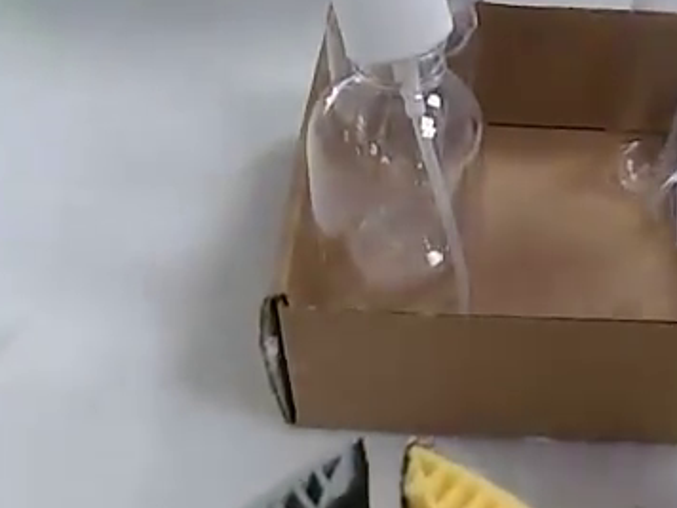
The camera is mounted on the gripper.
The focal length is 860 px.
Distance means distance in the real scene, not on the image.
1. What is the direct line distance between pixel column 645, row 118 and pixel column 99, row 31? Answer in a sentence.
A string stretched from pixel column 645, row 118 to pixel column 99, row 31 would measure 0.286 metres.
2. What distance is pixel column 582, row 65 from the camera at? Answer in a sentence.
Looking through the camera, pixel column 582, row 65 is about 0.374 metres away.
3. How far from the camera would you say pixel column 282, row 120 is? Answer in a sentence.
Looking through the camera, pixel column 282, row 120 is about 0.409 metres away.
